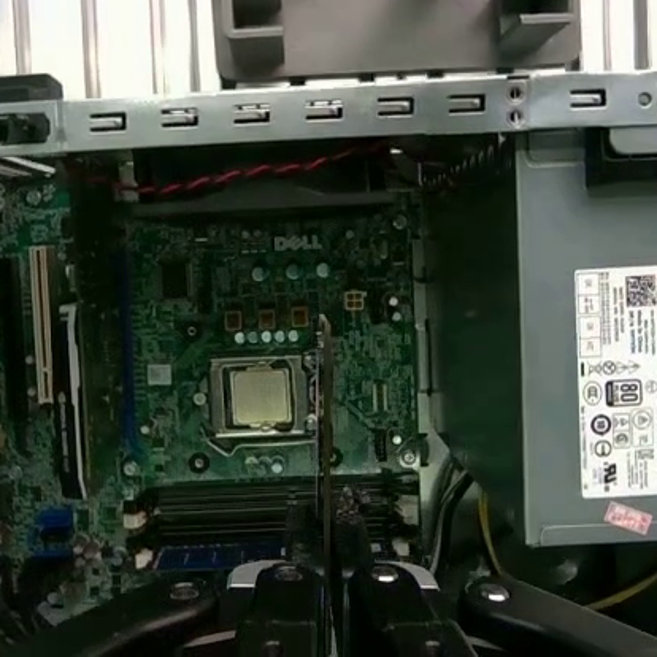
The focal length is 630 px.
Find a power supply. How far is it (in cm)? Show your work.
Pixel: (619, 373)
Edges: (590, 190), (607, 539)
Span in the image = √((607 - 590)² + (539 - 190)²) = 349 px
Real span ≈ 11.8 cm
Depth = focal length × real span / span in the image = 630 × 11.8 / 349 = 21.3 cm
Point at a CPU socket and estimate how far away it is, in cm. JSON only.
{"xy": [257, 397], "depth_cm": 34.8}
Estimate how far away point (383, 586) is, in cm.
10.9
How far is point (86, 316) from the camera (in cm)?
28.8
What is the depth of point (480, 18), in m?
0.352
